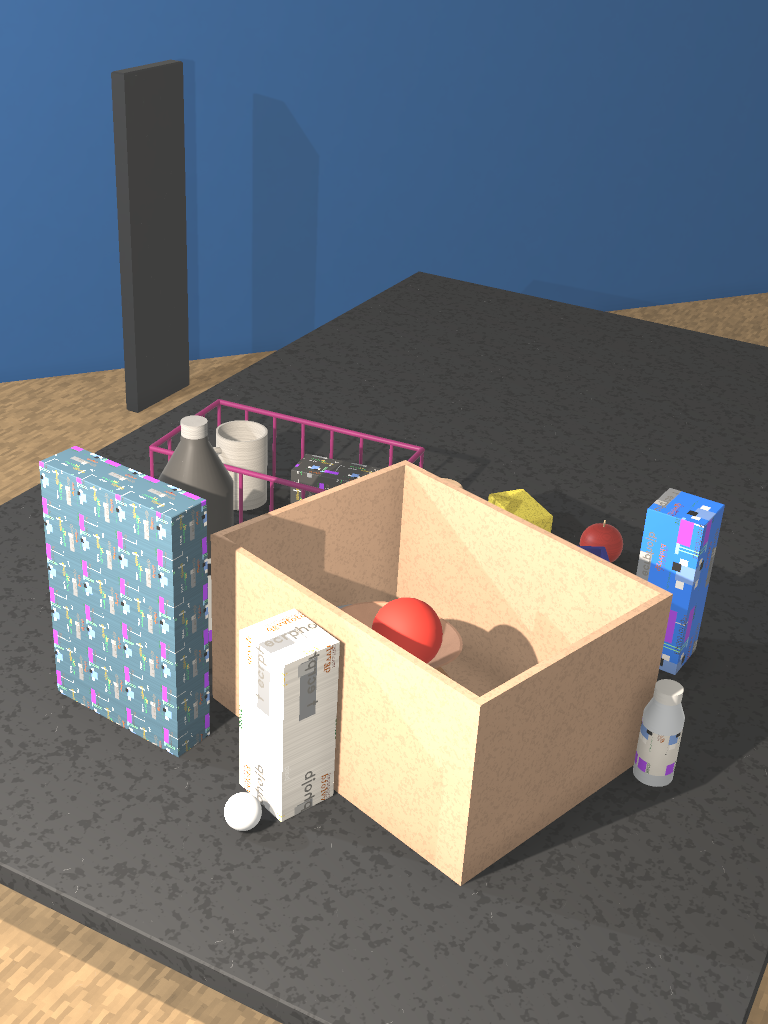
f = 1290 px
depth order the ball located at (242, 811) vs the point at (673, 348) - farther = The point at (673, 348)
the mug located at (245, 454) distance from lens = 1.9 m
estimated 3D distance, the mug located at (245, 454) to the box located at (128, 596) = 0.5 m
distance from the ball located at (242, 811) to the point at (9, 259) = 2.9 m
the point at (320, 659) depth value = 1.3 m
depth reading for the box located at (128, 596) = 1.4 m
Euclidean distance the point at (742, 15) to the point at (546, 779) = 3.9 m
